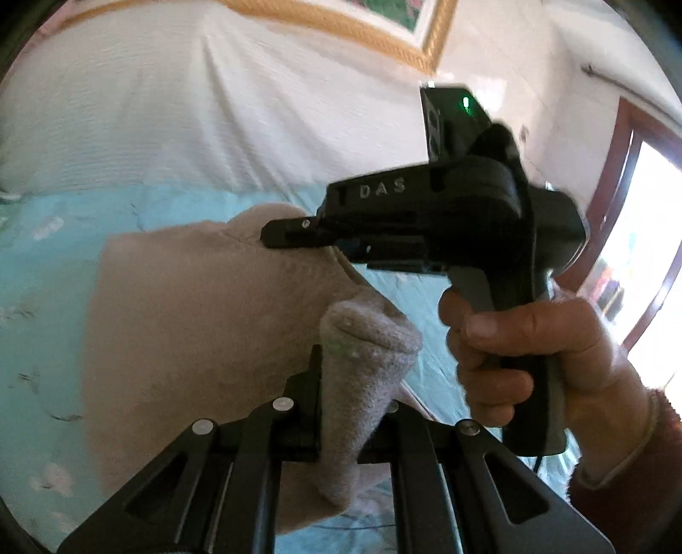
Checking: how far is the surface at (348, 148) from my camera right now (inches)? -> 21 inches
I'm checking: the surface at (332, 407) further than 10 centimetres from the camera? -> no
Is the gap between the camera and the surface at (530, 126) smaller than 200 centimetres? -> yes
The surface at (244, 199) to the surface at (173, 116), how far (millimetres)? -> 213 millimetres
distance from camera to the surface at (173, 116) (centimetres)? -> 32 centimetres
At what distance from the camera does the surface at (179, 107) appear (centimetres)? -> 31 centimetres
